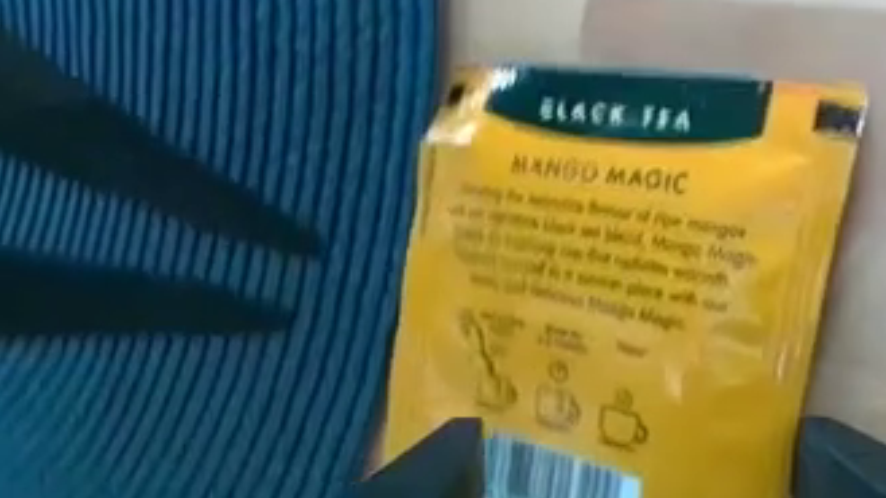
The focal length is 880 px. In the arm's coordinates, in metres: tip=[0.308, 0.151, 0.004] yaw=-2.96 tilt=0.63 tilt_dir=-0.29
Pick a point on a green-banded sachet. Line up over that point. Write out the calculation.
Green-banded sachet: at (620, 294)
Where the gripper would land: (678, 454)
Gap right in the image: about -0.009 m
Gap up in the image: about 0.020 m
Image right, in the arm's axes = (cos(yaw), sin(yaw)) = (cos(-2.96), sin(-2.96)) = (-0.984, -0.181)
Image up, in the arm's axes = (-sin(yaw), cos(yaw)) = (0.181, -0.984)
Move = gap right * image right + gap up * image up = -0.009 * (-0.984, -0.181) + 0.020 * (0.181, -0.984) = (0.012, -0.018) m
Target = tip + move = (0.308, 0.151) + (0.012, -0.018) = (0.320, 0.133) m
Length of the move = sqrt(0.012^2 + (-0.018)^2) = 0.022 m
Lined up before the move (within 0.02 m)? 0.022 >= 0.02, so no
